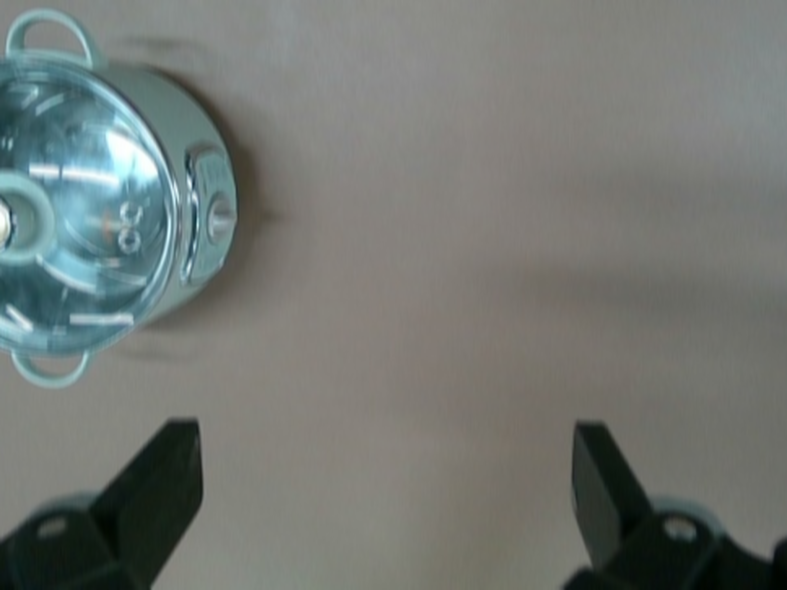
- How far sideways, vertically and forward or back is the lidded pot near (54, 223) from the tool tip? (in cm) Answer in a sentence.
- The move is 27.4 cm to the left, 3.1 cm up and 31.6 cm forward.
